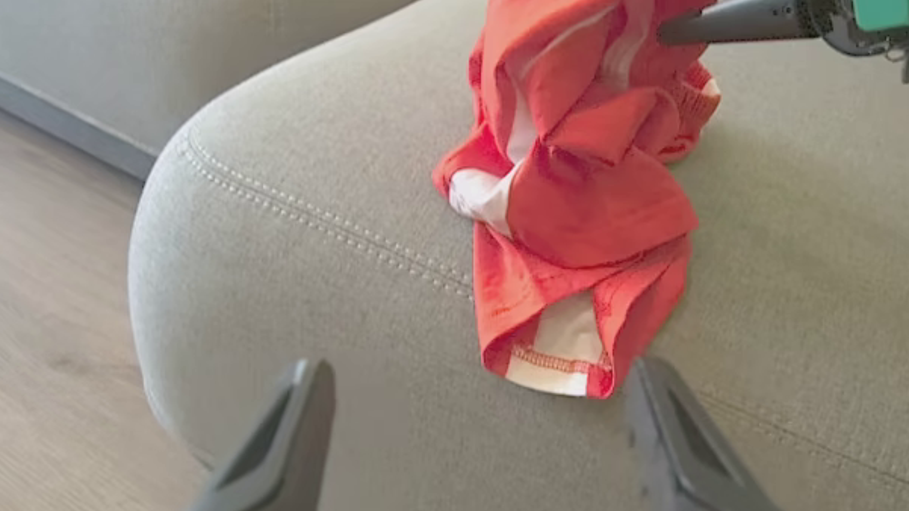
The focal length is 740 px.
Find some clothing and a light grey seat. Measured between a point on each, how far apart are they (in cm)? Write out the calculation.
Clothing: at (596, 100), depth ~ 34.8 cm
Light grey seat: at (858, 339), depth ~ 35.2 cm
Gap across the image ~ 16.9 cm
Depth gap = 35.2 - 34.8 = 0.4 cm
Distance = sqrt(gap across the image**2 + depth gap**2) = sqrt(16.9**2 + 0.4**2) = 16.9 cm
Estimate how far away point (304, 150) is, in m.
0.411
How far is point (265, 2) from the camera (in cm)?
65.5
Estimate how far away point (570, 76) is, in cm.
33.9
